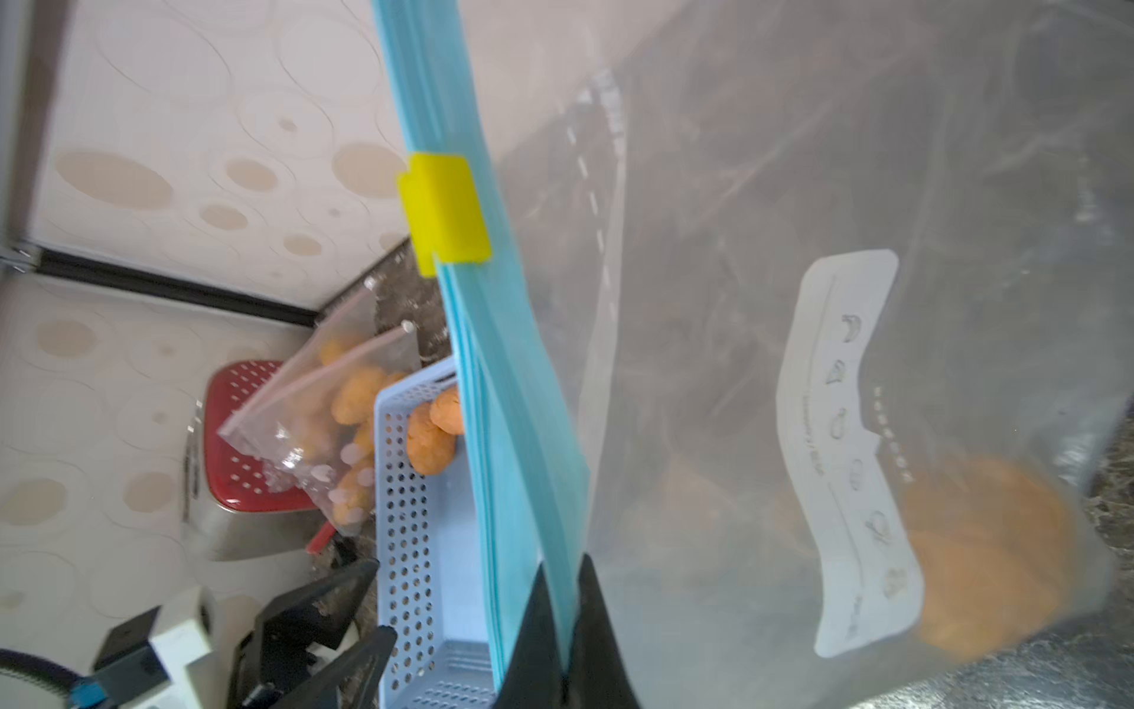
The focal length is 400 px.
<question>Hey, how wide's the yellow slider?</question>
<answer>Looks like 1.3 cm.</answer>
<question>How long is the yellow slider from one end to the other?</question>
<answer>I make the yellow slider about 1.9 cm.</answer>
